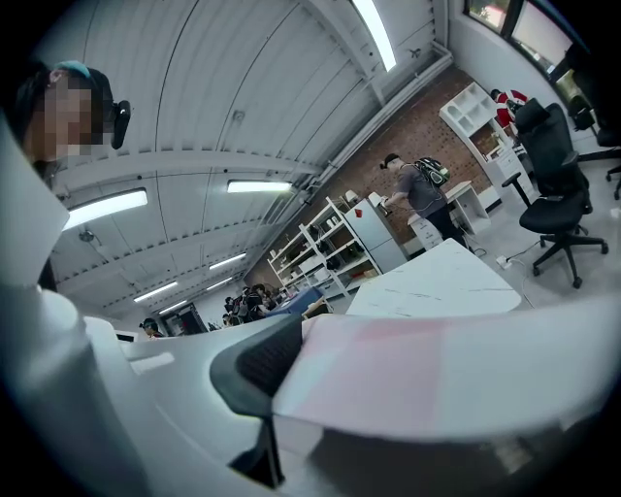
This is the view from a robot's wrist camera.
the surface at (239, 175) z-depth:
2.09 m
the surface at (384, 155) depth estimate:
2.47 m
depth of the surface at (211, 155):
1.39 m
the surface at (297, 277) depth estimate:
4.02 m
the surface at (406, 253) z distance from camera:
2.50 m
